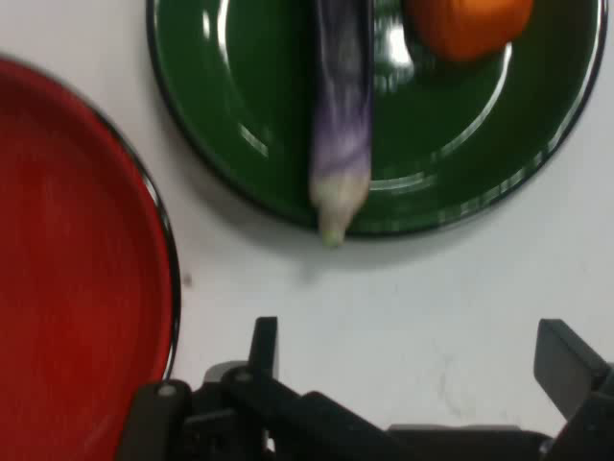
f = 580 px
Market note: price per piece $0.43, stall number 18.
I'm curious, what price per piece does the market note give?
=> The note gives a price of $0.43 per piece.
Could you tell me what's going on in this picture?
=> A green dish holding a long purple eggplant and a round orange item sits on a white surface, with part of a red dish to its left. The black fingers of a gripper reach in from the bottom of the view.
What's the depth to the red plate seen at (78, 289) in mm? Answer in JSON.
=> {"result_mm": 305}
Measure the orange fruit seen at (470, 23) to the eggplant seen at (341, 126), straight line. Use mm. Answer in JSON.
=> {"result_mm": 75}
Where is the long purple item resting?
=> It is lying on the green dish, with its pale tip sticking out over the rim.
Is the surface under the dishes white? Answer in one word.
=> Yes
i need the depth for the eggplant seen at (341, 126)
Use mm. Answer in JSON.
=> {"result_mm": 266}
